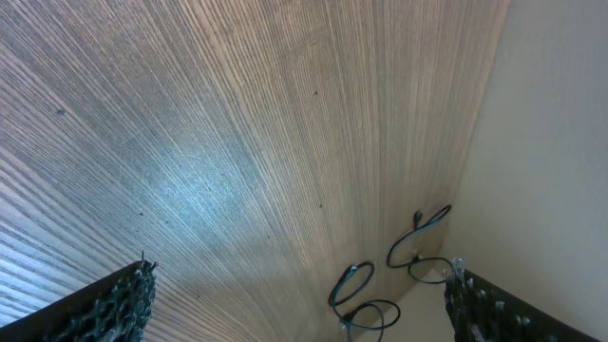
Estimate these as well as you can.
1. Estimate how far from the lens the spot at pixel 460,90 is. No need to be exact.
About 44 centimeters
2. Pick the nearer of the spot at pixel 93,223 and the spot at pixel 500,232.
The spot at pixel 93,223
3. Tell me whether the spot at pixel 421,282 is closer to the camera than the spot at pixel 126,142.
No
